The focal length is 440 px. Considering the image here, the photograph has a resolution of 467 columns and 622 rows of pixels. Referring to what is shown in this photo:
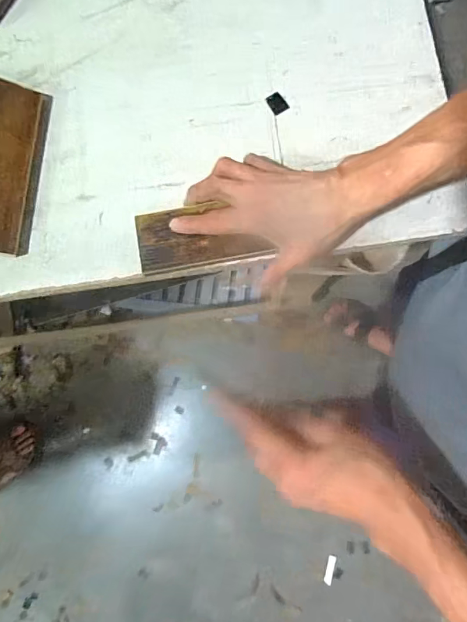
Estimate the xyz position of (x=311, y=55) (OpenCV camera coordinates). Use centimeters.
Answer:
(8.6, -28.4, 46.7)

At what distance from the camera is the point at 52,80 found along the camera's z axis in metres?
0.480

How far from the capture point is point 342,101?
458mm

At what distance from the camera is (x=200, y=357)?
130.9cm

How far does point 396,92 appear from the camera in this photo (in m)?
0.455

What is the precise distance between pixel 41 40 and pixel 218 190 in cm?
29.1

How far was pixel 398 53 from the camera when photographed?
45.9cm

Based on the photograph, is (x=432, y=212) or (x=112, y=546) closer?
(x=432, y=212)

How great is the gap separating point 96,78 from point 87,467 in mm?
1090

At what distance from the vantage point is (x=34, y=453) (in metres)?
1.250

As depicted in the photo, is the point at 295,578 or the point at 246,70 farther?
the point at 295,578

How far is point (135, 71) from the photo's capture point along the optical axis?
46.9 cm

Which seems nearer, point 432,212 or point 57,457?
point 432,212

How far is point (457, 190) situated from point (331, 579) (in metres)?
1.145

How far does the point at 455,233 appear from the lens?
0.429 m

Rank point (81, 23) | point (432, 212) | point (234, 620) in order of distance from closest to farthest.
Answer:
point (432, 212) → point (81, 23) → point (234, 620)

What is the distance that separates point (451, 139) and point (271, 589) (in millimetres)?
1247

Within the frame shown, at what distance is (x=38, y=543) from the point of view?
1.272 metres

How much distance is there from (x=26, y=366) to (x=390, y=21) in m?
1.236

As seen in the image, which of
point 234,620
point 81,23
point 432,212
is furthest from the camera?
point 234,620

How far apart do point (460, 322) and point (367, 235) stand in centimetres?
13.8

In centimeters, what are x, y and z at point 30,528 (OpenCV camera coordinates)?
(-54.8, 58.5, 126.8)

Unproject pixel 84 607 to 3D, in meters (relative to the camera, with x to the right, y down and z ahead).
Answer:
(-0.391, 0.779, 1.247)
